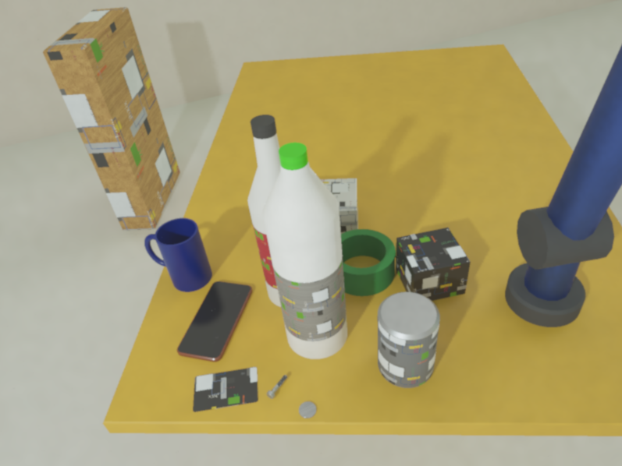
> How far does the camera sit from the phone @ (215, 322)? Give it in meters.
0.744 m.
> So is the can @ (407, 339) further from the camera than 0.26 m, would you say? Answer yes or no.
Yes.
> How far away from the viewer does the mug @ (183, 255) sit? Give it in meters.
0.757 m.
